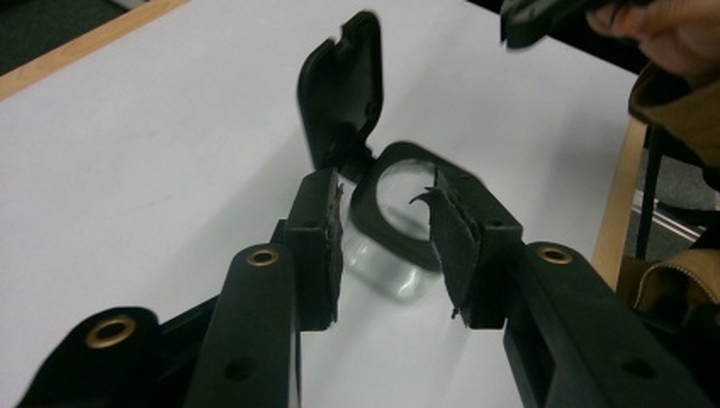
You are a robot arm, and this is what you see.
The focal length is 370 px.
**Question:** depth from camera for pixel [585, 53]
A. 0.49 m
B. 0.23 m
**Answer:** A

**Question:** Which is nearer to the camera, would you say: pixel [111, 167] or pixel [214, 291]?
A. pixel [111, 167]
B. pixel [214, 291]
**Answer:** B

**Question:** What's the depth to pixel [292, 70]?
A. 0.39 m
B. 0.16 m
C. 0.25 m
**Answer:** A

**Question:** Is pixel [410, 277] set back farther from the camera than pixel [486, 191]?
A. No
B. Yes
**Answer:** B

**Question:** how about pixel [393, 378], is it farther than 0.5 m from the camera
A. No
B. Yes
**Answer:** A

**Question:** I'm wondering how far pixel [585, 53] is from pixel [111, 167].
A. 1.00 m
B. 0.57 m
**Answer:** B

